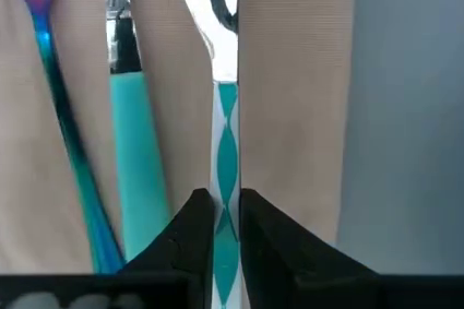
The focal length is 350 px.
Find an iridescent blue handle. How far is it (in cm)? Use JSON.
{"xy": [69, 132], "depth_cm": 12.7}
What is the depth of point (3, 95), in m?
0.124
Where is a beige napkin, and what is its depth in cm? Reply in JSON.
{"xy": [293, 87], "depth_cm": 11.4}
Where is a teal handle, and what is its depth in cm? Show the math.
Pixel: (135, 153)
Opposite edges: (117, 167), (160, 163)
Span in the image = √((160 − 117)² + (167 − 163)²) = 43 px
Real span ≈ 1.6 cm
Distance from the camera = focal length × real span / span in the image = 350 × 1.6 / 43 = 13.0 cm
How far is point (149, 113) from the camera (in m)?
0.120
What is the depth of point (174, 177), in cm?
12.7
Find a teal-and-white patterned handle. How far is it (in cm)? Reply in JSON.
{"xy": [225, 164], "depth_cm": 11.7}
